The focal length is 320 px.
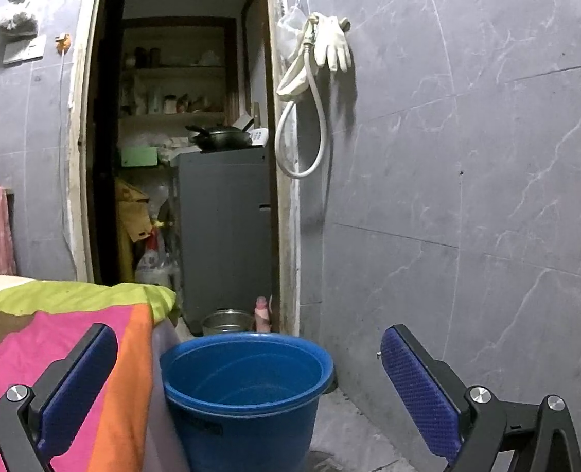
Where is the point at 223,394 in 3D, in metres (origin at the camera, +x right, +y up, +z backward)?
(-0.121, -0.306, -0.545)

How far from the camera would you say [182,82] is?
201.8 cm

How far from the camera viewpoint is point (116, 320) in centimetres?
36.4

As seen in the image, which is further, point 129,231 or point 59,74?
point 129,231

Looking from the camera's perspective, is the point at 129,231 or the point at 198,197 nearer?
the point at 198,197

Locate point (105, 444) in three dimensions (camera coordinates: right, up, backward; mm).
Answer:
(-143, -173, -183)

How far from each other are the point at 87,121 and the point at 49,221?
358 mm

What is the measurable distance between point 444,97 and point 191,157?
103.0cm

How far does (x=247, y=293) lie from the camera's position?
1.423m

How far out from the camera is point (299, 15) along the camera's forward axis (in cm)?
94.2

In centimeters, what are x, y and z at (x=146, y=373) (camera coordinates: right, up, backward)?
(-15.1, -15.1, -29.4)

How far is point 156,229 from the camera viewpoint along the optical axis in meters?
1.801

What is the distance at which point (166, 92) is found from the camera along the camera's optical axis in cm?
198.6

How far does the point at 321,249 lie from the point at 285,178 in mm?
279

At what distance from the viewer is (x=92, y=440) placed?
179 millimetres

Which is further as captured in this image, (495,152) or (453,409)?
(495,152)

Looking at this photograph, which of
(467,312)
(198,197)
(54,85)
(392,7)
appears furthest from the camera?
(198,197)

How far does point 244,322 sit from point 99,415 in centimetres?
111.0

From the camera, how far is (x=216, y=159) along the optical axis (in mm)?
1310

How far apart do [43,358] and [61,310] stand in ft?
0.542

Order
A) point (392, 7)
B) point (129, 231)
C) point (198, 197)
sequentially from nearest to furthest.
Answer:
point (392, 7), point (198, 197), point (129, 231)

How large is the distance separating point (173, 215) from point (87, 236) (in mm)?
654

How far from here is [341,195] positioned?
0.973m
